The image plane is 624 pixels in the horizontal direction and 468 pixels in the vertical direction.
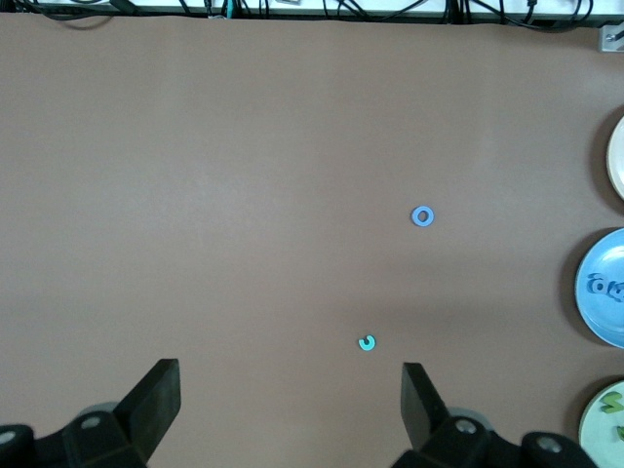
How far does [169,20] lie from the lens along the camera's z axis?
608 mm

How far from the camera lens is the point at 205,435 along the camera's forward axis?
2.053 ft

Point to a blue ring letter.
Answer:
(421, 217)

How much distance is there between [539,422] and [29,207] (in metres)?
0.916

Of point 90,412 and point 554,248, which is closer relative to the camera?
point 90,412

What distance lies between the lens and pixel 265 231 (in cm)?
61.6

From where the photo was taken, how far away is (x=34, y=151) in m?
0.614

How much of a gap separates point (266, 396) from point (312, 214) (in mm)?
311

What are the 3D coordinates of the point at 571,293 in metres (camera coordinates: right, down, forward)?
(0.423, 0.092, 0.617)

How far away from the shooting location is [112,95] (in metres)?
0.611

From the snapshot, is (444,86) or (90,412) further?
(444,86)

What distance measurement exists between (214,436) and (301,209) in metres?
0.405

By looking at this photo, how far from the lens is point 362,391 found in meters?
0.622

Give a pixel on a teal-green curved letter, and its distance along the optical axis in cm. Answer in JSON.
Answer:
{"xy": [368, 341], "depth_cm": 61.8}

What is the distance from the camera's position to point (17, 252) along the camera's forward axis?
2.031ft

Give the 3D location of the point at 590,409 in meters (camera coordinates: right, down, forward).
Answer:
(0.447, 0.279, 0.609)

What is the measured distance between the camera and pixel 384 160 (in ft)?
2.010

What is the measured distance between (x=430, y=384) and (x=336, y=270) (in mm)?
487
